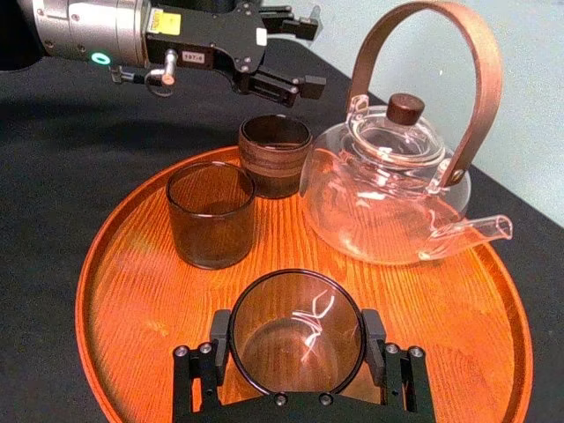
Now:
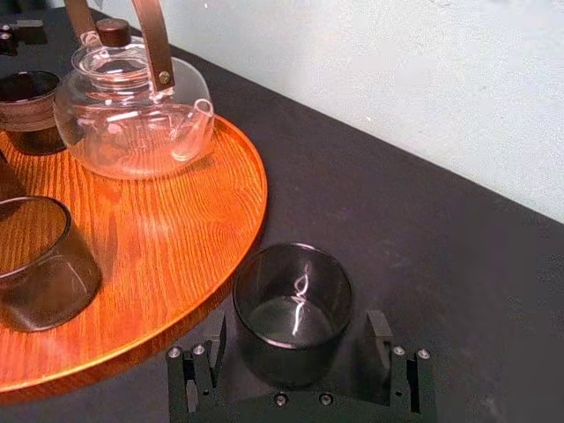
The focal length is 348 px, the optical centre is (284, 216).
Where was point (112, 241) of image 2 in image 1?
hidden
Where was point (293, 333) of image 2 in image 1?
out of view
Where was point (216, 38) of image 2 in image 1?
[440, 108]
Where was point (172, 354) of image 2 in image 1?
on the gripper
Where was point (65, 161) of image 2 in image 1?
[287, 212]
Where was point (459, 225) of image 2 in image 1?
out of view
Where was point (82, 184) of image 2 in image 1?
[305, 245]
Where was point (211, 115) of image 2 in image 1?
[509, 237]
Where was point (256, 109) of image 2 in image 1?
[481, 202]
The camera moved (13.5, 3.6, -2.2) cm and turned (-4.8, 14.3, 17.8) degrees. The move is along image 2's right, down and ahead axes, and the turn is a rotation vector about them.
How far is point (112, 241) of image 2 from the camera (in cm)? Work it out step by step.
In image 1: hidden, so can't triangulate
Depth ≈ 27.3 cm
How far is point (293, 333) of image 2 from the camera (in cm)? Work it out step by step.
In image 1: out of view, so can't triangulate
Depth ≈ 22.7 cm
